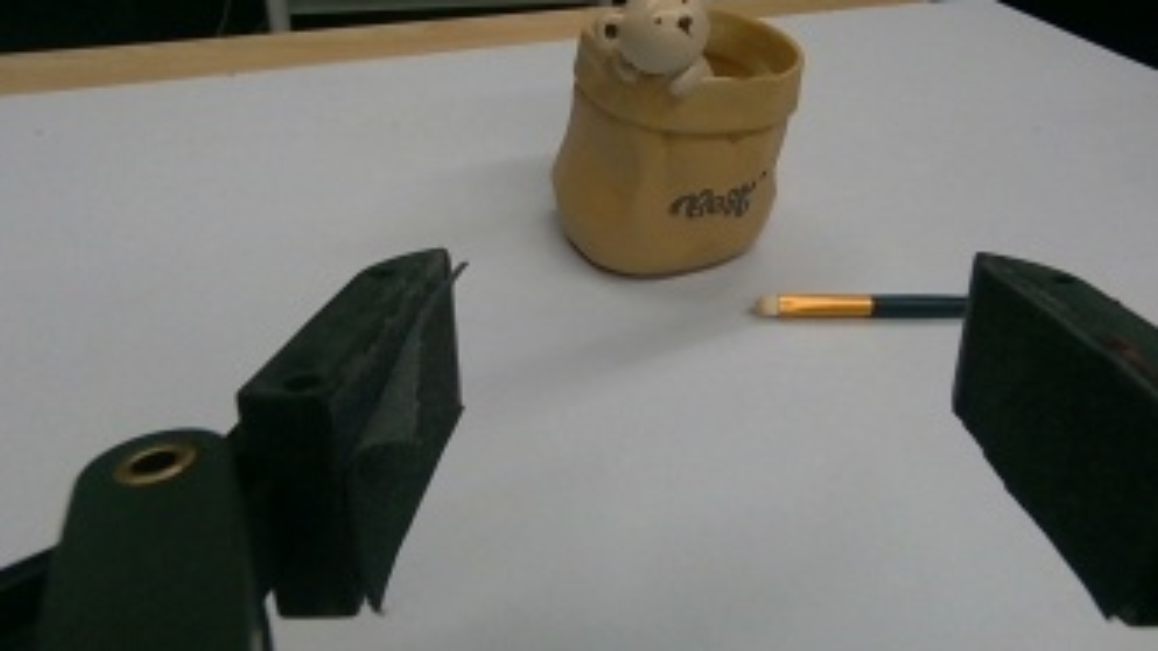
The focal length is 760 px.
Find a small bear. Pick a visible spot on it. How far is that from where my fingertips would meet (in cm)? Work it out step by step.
Where the fingertips would meet: pixel (703, 310), depth ≈ 11.2 cm
Small bear: pixel (655, 33), depth ≈ 21.7 cm
Forward = object depth - fingertip depth = 21.7 - 11.2 = 10.5 cm
Right of the fingertips ≈ -0.3 cm
Down from the fingertips ≈ -7.3 cm
Straight-line distance = √(forward² + right² + down²) = √(10.5² + (-0.3)² + (-7.3)²) = 12.8 cm
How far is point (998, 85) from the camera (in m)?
0.482
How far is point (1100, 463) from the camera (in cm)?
7.5
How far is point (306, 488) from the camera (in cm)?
6.8
